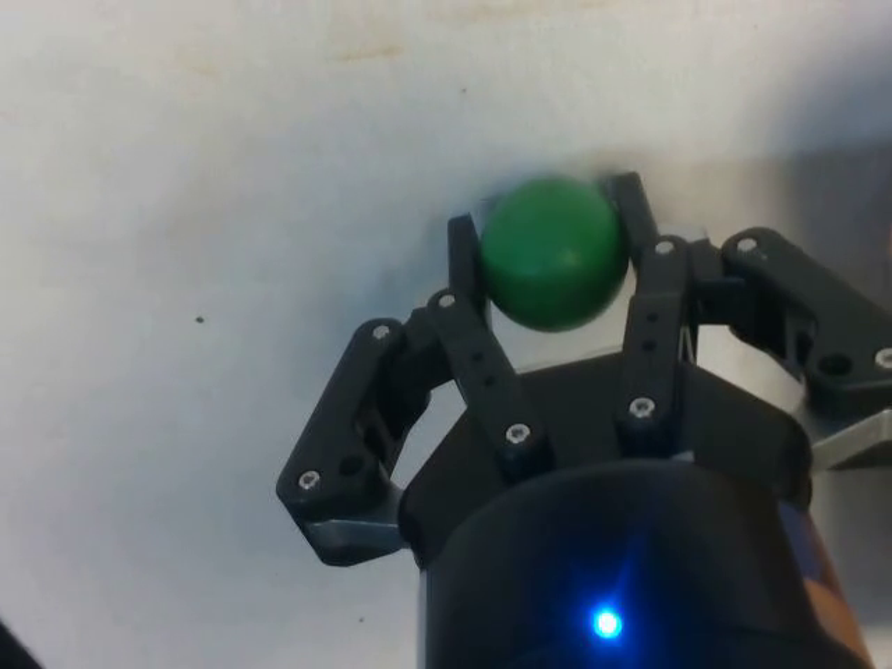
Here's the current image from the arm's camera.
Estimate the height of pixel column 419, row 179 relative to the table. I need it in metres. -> Around 0.000 metres
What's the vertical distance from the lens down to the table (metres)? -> Around 0.228 metres
